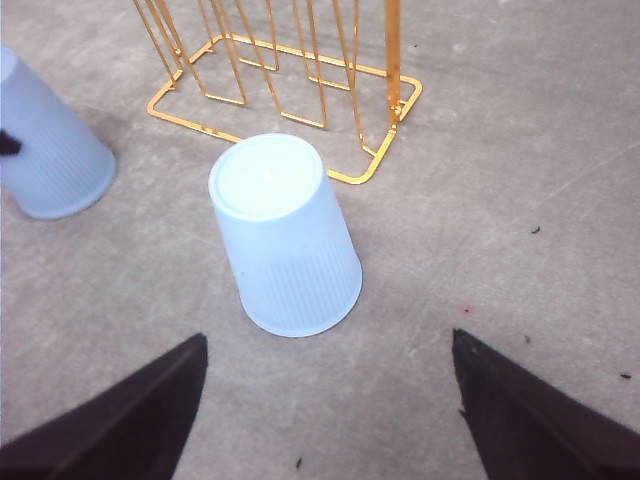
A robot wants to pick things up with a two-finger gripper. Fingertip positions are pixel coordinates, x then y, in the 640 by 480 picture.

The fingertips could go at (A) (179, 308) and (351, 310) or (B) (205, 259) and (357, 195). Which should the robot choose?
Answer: B

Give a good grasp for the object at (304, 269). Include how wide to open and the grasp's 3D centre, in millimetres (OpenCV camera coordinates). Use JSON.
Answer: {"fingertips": [[206, 251], [355, 198]], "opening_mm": 83, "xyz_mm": [-24, -8, 237]}

